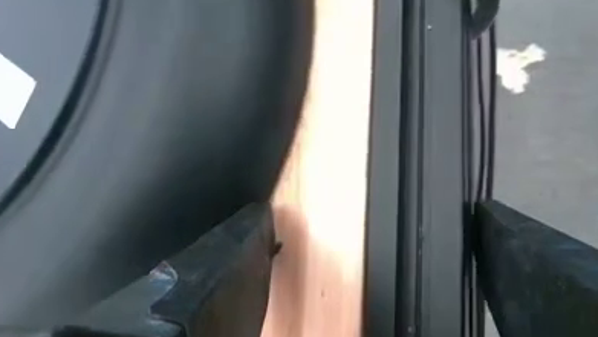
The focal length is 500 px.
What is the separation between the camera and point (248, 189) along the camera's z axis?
0.343ft

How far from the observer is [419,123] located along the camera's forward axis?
95 mm

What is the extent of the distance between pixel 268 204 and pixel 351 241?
0.061 feet

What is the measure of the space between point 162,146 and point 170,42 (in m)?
0.02

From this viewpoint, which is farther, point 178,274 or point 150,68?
point 150,68

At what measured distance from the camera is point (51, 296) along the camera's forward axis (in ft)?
0.32

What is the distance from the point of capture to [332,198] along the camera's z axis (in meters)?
0.10

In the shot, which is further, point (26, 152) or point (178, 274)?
point (26, 152)

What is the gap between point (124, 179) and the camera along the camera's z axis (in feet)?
0.31

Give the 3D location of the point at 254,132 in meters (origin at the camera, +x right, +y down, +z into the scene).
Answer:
(-0.009, -0.007, 0.102)

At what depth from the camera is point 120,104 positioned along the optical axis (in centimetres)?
9.7

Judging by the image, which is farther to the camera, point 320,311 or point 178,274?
point 320,311

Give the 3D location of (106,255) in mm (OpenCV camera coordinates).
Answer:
(-36, 16, 97)

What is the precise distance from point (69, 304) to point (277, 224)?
42 millimetres

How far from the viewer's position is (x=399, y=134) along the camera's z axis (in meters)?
0.10

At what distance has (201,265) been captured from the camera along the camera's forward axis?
0.07 meters

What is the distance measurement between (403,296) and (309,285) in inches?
0.72

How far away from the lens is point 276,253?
0.10m

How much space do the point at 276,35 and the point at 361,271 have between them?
0.05m

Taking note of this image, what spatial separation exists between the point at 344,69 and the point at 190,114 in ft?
0.11

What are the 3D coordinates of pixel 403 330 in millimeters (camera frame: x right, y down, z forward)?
(19, 29, 91)
